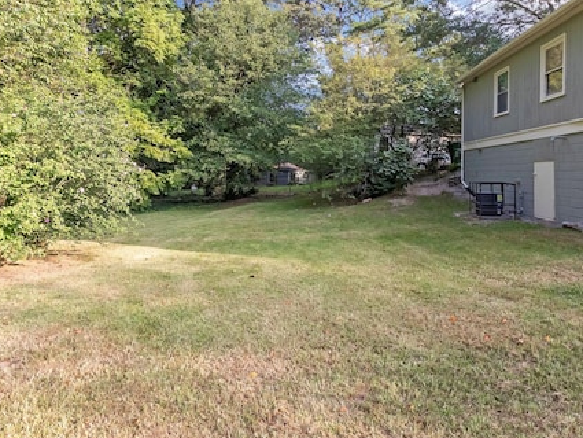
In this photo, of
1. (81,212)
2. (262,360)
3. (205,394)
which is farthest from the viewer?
(81,212)

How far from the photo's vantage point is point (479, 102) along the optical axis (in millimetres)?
13926

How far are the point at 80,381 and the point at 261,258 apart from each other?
448cm

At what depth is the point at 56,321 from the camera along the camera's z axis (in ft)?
13.8

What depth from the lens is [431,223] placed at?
34.3 feet

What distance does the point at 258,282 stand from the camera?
223 inches

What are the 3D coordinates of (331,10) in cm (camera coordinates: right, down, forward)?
(231, -1210, 2816)

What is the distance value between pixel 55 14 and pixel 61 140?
216 cm

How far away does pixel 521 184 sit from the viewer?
11283mm

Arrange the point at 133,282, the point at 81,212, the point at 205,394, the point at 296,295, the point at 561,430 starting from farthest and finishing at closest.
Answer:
the point at 81,212 → the point at 133,282 → the point at 296,295 → the point at 205,394 → the point at 561,430

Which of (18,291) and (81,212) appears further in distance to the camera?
(81,212)

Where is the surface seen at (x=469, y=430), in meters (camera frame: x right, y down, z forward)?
(0.89, 1.05, 2.29)

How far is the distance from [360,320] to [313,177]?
14.7 metres

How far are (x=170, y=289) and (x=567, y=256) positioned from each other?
5.33 metres

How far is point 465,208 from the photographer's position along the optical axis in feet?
40.7

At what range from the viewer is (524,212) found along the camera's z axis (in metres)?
11.1

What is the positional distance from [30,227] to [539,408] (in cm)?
605

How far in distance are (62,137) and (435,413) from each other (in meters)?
6.45

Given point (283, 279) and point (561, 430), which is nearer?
point (561, 430)

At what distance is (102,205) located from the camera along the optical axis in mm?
7690

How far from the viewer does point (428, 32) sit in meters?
18.6

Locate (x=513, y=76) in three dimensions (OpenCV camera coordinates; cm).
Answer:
(544, -347, 1179)

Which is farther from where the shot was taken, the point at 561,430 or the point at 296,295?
the point at 296,295
